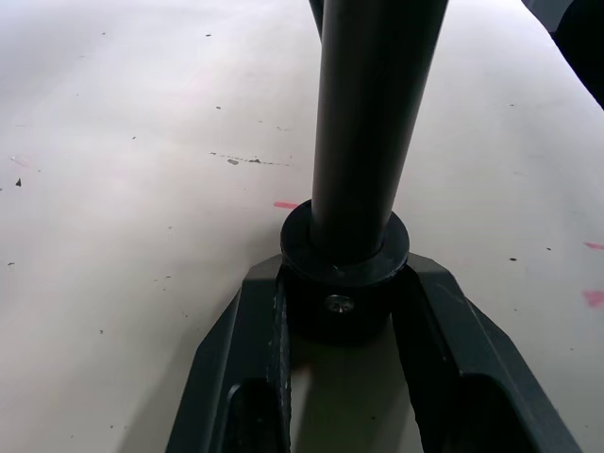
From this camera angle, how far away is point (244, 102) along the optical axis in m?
0.171

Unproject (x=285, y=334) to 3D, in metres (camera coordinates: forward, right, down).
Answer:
(0.075, -0.004, 0.022)

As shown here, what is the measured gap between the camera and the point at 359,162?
0.062 meters

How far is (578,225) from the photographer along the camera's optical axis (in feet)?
0.411

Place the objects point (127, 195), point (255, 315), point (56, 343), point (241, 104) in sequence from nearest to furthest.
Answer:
point (255, 315) < point (56, 343) < point (127, 195) < point (241, 104)

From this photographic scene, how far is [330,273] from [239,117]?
0.362ft

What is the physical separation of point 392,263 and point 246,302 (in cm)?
3.0

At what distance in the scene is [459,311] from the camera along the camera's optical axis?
0.216 feet

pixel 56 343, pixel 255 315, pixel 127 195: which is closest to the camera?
pixel 255 315

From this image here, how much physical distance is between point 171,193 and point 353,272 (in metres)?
0.082

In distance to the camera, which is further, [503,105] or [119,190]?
[503,105]

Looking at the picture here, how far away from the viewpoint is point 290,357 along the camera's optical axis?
8.7 cm

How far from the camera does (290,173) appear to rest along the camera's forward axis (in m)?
0.139

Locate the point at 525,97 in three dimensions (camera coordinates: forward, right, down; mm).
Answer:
(180, 108, -63)

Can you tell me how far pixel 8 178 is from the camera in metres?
0.136

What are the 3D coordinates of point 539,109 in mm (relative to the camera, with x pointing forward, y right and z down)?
(173, 111, -55)

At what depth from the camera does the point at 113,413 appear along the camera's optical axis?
84 millimetres

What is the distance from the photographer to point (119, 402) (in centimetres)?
8.5

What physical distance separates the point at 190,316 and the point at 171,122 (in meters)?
0.096

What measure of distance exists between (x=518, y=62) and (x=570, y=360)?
0.573 feet

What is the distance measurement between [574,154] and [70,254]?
0.625 feet

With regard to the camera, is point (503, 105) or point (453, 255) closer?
point (453, 255)

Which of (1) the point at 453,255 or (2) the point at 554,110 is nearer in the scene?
(1) the point at 453,255
